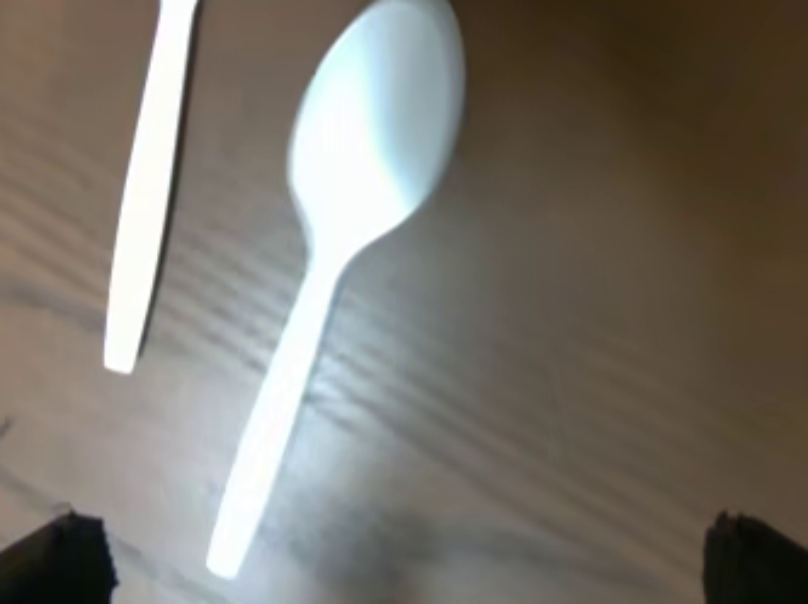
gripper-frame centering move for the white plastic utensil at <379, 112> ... left: 4 mm / up: 24 mm
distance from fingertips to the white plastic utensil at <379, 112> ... 124 mm
